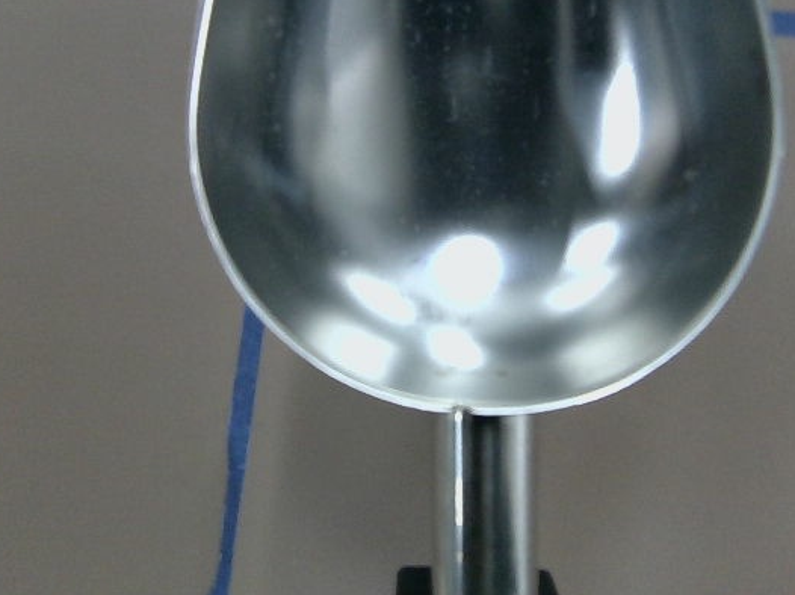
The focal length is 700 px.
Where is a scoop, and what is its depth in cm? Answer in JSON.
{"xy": [485, 123], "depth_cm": 12.0}
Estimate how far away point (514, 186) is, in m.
0.119
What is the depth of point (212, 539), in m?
0.289
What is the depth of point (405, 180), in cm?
12.0
